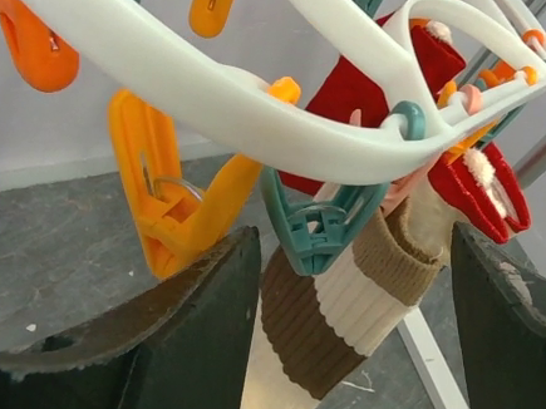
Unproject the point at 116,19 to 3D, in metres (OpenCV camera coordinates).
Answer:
(-0.026, -0.031, 0.094)

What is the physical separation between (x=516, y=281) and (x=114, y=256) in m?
0.54

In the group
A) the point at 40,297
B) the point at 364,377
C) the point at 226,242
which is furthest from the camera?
the point at 364,377

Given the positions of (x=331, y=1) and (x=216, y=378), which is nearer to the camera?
(x=216, y=378)

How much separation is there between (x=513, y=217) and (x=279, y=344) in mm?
142

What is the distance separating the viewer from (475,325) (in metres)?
0.11

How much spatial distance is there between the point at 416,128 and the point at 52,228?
52.3cm

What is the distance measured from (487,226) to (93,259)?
43.2cm

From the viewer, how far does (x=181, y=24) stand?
535 millimetres

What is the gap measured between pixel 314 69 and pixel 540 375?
2.088 ft

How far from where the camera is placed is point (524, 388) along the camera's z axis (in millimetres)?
78

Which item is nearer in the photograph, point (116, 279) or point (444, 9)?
point (444, 9)

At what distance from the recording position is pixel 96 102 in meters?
0.58

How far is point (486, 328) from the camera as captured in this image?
0.329ft

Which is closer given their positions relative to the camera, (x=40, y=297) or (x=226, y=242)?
(x=226, y=242)

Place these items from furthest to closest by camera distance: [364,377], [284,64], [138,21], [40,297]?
[284,64]
[364,377]
[40,297]
[138,21]

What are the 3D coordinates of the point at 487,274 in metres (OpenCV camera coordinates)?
(0.041, 0.013, 0.100)

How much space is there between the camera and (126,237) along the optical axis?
0.61 metres

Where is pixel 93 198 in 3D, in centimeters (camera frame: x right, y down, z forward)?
(-18.8, -0.7, 61.9)

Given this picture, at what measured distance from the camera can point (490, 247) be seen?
118mm

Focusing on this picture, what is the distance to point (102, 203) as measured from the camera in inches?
24.35

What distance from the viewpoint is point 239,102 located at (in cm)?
10.3

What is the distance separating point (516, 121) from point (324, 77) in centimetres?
32.6
